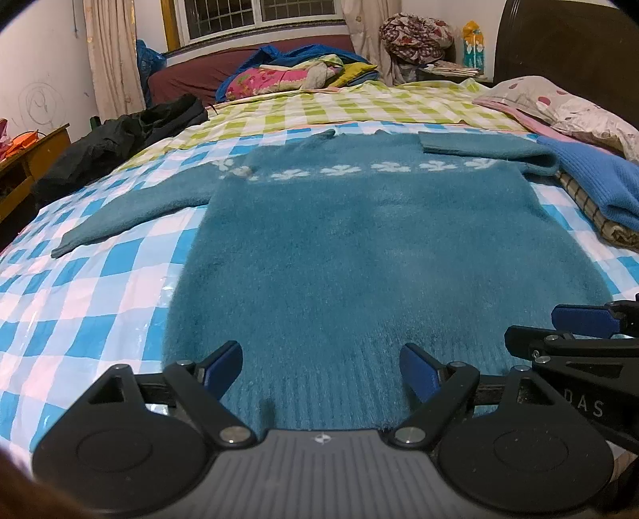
nearer the camera? pixel (170, 256) or pixel (441, 140)
Pixel (170, 256).
Find the depth of pixel (475, 123).
67.4 cm.
How far away does pixel (176, 138) sit from the point where this was shot?
71.1 cm.
Distance from camera to pixel (373, 376): does it exceed 30 cm?
No.
Is pixel (429, 278) in front of pixel (473, 123), as seen from the camera?
Yes.
How far would I have to move to get from pixel (441, 140) to pixel (473, 123) in a straight line?
34.9 cm.
